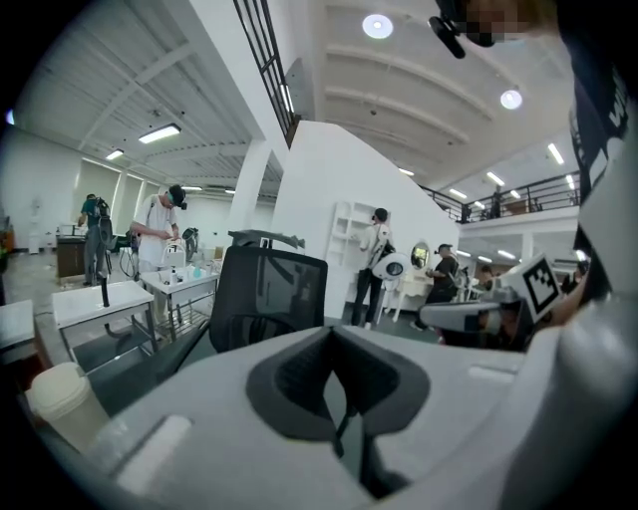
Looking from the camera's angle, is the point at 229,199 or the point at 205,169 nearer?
the point at 205,169

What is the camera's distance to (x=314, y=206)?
269.4 centimetres

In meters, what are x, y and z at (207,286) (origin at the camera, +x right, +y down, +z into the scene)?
(-1.262, 0.363, 1.357)

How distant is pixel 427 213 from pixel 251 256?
3.384m

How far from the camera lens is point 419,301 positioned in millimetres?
2464

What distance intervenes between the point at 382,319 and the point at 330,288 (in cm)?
110.5

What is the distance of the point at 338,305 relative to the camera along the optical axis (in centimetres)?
223.0

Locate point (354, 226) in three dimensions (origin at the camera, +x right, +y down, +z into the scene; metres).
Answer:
(0.508, -0.459, 2.596)

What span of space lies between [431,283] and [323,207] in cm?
237.8

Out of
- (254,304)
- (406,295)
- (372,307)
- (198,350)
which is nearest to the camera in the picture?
(254,304)

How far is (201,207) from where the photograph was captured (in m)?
4.728

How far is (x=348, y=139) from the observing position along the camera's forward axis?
2.769 m

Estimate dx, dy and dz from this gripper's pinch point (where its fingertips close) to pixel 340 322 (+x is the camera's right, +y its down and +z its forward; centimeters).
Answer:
(21.2, 97.4, 198.2)

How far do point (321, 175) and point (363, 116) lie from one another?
423.5 centimetres

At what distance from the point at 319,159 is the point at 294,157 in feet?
1.683

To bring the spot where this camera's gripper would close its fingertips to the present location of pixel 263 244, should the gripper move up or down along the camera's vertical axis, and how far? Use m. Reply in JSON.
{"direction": "up", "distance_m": 0.131}

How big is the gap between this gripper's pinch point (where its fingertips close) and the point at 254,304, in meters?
0.606

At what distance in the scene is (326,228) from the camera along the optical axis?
2.671m

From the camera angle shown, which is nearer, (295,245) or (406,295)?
(295,245)

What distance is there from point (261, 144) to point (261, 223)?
374.3 cm

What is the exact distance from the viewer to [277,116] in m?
2.108

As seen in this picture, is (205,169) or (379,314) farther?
(205,169)

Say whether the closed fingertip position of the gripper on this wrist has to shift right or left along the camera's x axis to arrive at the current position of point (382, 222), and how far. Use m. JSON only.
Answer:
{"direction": "right", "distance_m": 0.803}

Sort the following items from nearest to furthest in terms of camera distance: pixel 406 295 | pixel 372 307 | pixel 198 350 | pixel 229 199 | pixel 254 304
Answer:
pixel 254 304, pixel 198 350, pixel 372 307, pixel 406 295, pixel 229 199

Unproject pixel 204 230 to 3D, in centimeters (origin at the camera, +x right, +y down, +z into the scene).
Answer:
(-445.2, -81.7, 466.5)

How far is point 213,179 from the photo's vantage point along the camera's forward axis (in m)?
3.882

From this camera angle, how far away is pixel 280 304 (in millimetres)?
636
